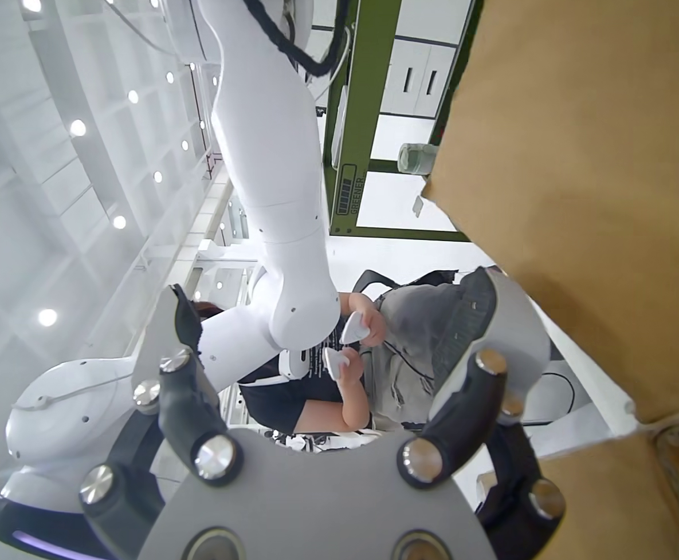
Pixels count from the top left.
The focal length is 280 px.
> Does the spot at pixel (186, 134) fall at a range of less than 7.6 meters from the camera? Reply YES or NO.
YES
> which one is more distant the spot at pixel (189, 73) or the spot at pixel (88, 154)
the spot at pixel (189, 73)
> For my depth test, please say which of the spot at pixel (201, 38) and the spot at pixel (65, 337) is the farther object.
the spot at pixel (65, 337)
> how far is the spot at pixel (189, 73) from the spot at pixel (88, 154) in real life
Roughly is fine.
3.3 meters
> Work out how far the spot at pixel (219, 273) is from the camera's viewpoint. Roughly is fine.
5.9 meters
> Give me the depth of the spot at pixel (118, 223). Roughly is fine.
4.3 meters
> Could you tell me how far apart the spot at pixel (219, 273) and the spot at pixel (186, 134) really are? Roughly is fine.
3.2 meters
